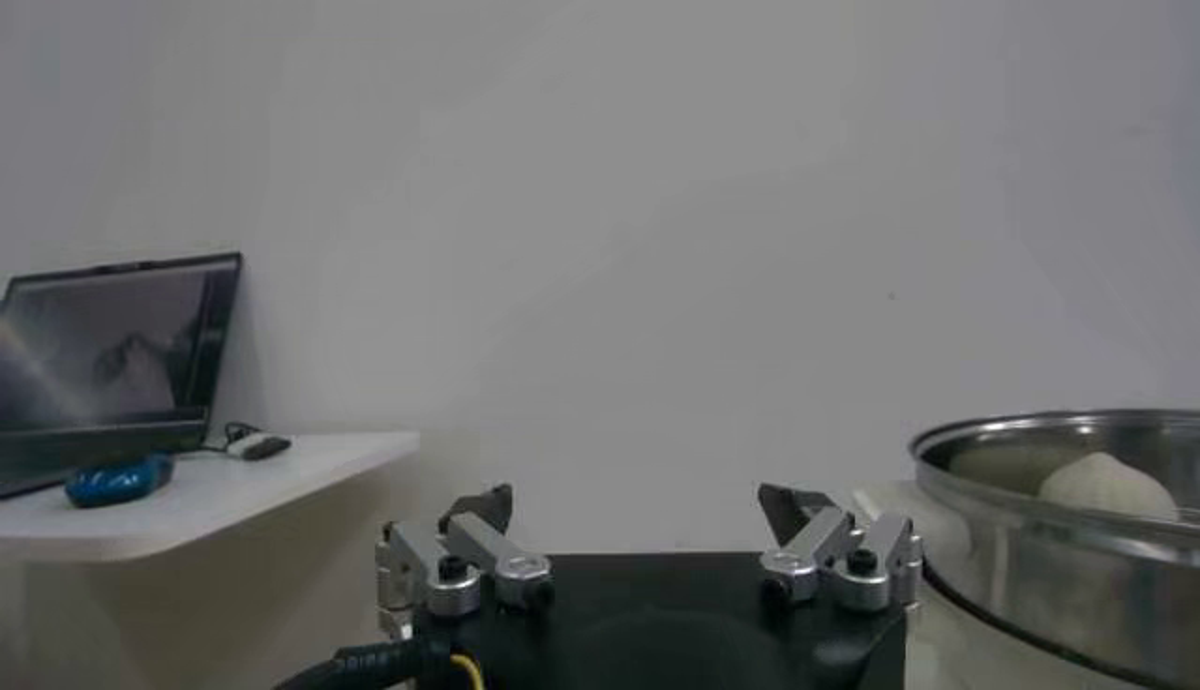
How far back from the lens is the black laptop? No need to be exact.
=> 74 centimeters
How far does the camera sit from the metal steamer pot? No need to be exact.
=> 26 centimeters
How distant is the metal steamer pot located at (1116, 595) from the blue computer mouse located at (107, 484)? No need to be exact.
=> 60 centimeters
